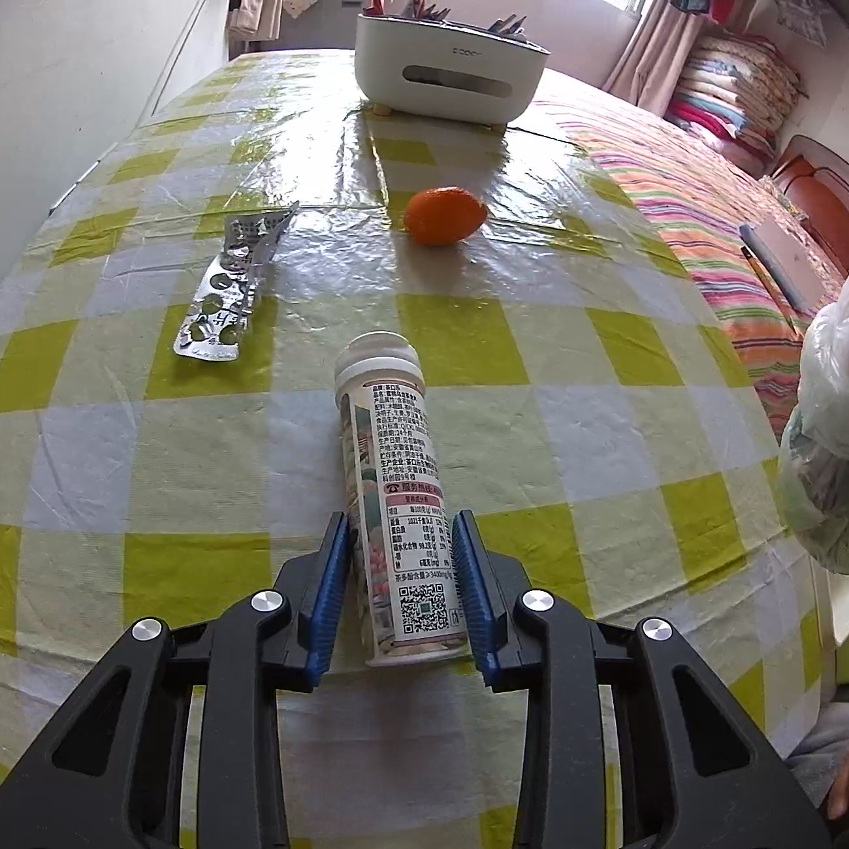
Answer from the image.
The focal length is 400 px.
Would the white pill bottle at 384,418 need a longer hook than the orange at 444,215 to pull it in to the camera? no
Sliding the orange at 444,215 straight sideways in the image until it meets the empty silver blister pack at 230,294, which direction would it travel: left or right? left
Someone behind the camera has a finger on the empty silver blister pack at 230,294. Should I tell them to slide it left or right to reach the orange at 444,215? right
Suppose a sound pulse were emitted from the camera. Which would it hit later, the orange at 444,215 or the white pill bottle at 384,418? the orange
